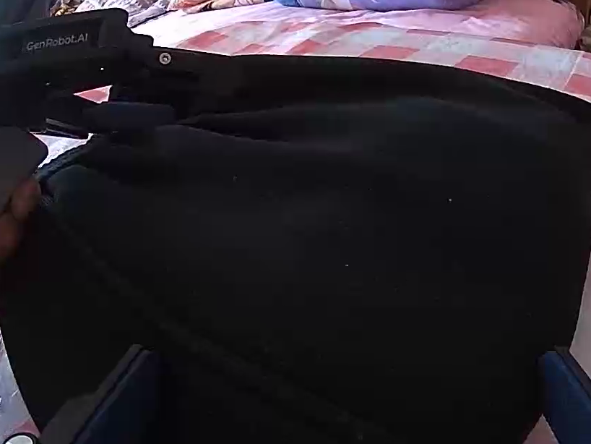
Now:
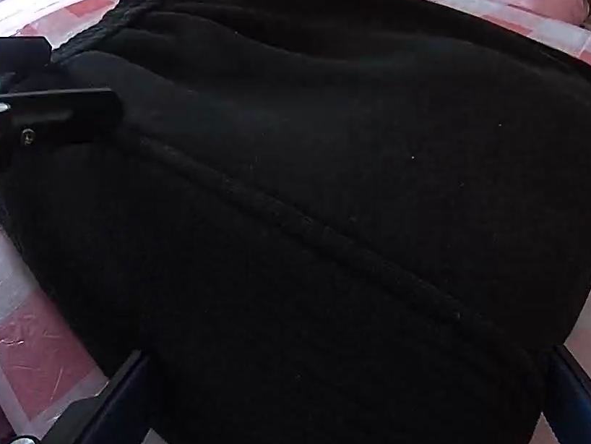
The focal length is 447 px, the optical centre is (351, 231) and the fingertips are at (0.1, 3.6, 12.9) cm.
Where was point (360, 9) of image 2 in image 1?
[331, 84]
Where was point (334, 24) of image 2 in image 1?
[304, 105]
